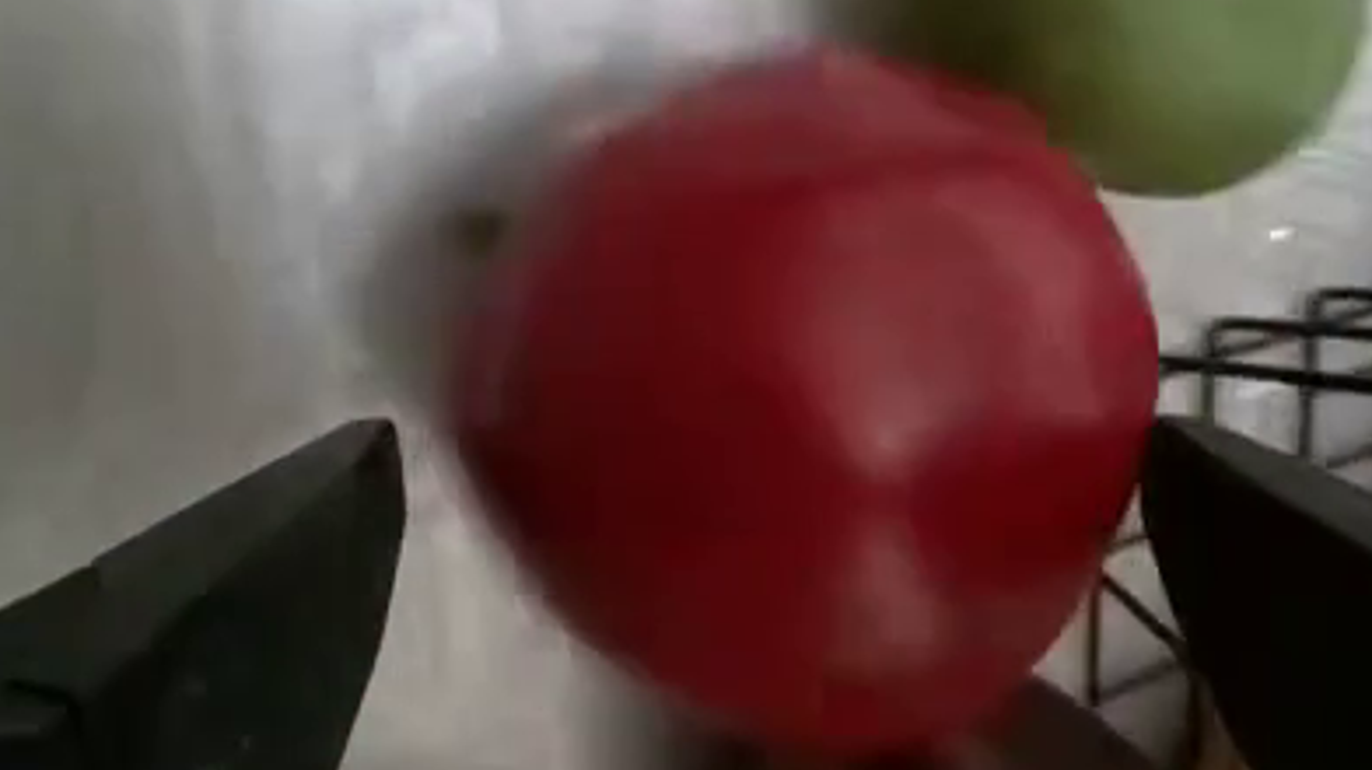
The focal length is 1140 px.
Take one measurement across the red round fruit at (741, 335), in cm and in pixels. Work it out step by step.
Actual size: about 6.0 cm
Edge pixels: (536, 206), (1096, 560)
Size in pixels = sqrt((1096 - 536)^2 + (560 - 206)^2) = 663 px
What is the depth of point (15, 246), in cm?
11.3
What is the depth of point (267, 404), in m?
0.125
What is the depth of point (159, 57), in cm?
11.5
